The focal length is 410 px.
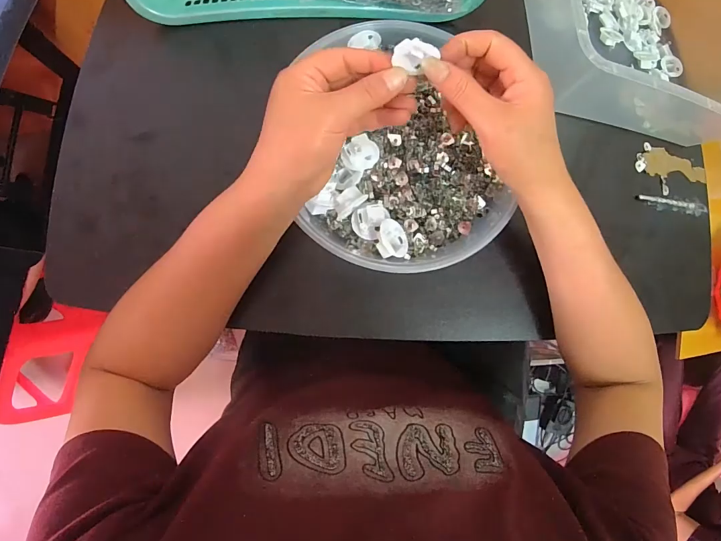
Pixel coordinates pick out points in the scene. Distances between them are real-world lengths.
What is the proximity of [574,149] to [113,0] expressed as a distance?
575 millimetres

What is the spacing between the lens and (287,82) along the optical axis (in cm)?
25.2

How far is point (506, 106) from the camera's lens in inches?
9.44

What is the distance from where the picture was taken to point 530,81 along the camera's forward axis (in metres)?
0.24

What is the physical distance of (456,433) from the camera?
0.29m

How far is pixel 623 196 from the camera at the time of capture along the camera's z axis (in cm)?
38.9

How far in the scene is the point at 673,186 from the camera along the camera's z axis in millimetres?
389

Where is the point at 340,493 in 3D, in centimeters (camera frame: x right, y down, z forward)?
(-1.1, 14.0, 23.2)

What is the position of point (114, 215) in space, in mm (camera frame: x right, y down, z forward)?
(-251, -52, 365)

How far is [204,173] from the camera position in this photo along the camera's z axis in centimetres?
36.7

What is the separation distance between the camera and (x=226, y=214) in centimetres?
26.7

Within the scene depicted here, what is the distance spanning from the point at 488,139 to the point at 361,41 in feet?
0.57

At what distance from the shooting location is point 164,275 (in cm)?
28.6

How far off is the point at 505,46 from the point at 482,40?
0.052ft

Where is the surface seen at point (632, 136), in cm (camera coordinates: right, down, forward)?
(32.2, -14.9, 38.6)
